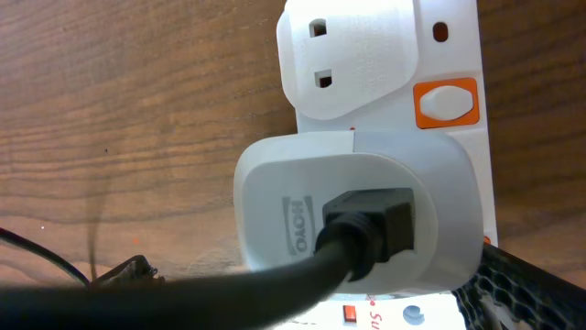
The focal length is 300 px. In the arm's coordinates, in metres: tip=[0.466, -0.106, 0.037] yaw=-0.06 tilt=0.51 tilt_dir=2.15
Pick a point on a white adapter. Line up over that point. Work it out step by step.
White adapter: pixel (299, 169)
Where the gripper would land: (321, 236)
Gap right in the image ≈ 0.007 m (as if seen from straight overhead; perspective puts the point's pixel left of the landing spot)
Gap up in the image ≈ 0.033 m
Image right, in the arm's axes = (cos(yaw), sin(yaw)) = (cos(-0.06), sin(-0.06)) = (0.998, -0.060)
Image up, in the arm's axes = (-sin(yaw), cos(yaw)) = (0.060, 0.998)
Move = gap right × image right + gap up × image up = 0.007 × (0.998, -0.060) + 0.033 × (0.060, 0.998) = (0.009, 0.033) m
New position = tip + move = (0.466, -0.106) + (0.009, 0.033) = (0.475, -0.073) m
Length of the move = √(0.009² + 0.033²) = 0.034 m
Lined up already (within 0.02 m)? 0.034 ≥ 0.02, so no
